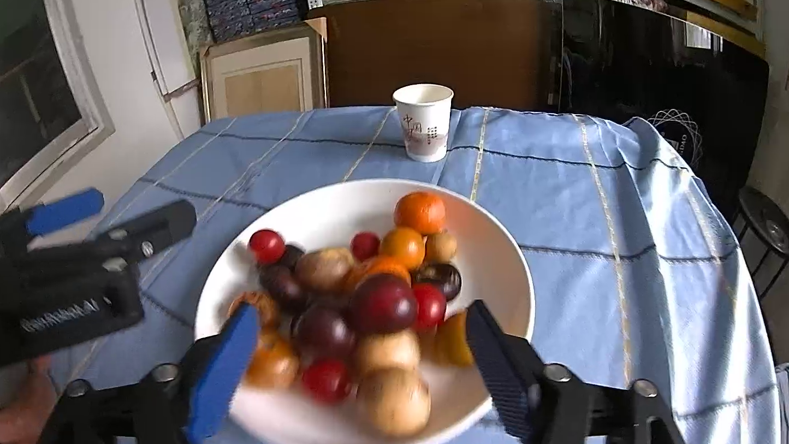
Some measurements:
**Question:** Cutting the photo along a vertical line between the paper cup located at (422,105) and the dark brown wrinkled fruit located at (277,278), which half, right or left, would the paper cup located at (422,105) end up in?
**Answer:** Right

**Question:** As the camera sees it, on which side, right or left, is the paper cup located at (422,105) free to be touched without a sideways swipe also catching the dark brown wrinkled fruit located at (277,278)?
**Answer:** Right

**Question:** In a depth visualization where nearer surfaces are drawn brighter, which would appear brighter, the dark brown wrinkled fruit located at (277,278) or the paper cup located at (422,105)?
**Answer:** The dark brown wrinkled fruit

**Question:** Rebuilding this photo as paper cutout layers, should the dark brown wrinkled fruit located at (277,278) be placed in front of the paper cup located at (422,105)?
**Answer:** Yes

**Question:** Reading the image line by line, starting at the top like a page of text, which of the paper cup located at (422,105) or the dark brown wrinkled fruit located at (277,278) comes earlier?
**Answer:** The paper cup

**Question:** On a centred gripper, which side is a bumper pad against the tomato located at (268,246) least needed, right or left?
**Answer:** Right

